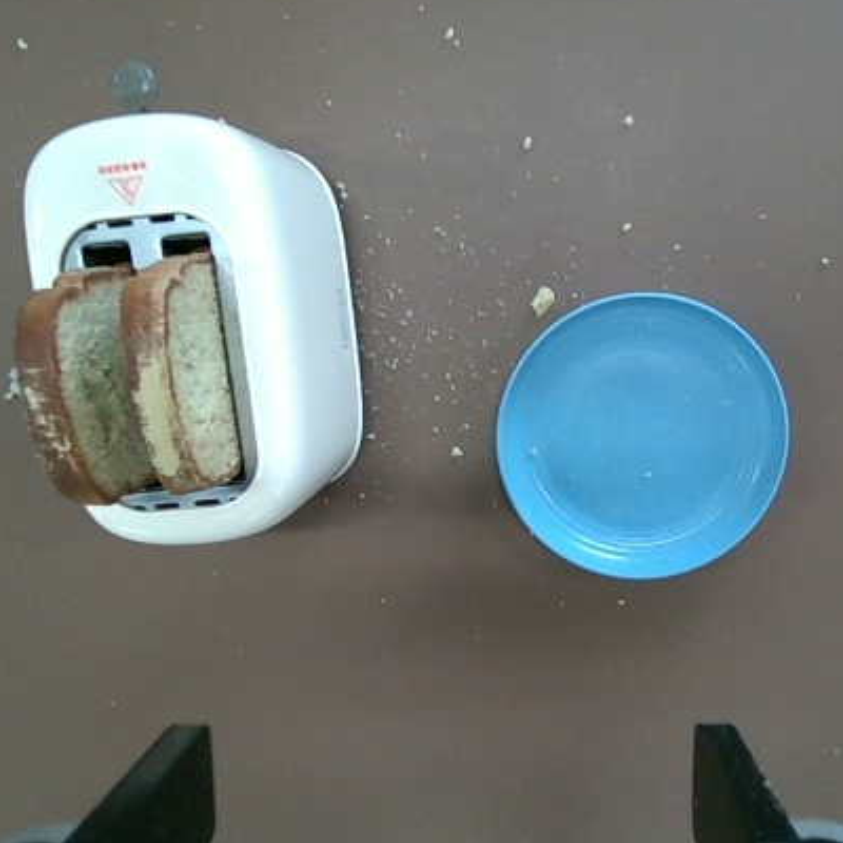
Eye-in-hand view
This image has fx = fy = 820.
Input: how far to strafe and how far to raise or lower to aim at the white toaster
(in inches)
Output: 4.0 inches to the left; 4.8 inches up.
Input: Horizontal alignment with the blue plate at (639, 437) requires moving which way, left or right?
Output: Right.
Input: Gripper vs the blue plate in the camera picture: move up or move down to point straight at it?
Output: Up.
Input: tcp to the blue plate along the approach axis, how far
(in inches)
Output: 16.2 inches.
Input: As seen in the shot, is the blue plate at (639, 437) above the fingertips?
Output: Yes.
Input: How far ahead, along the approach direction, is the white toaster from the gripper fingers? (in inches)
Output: 11.4 inches.
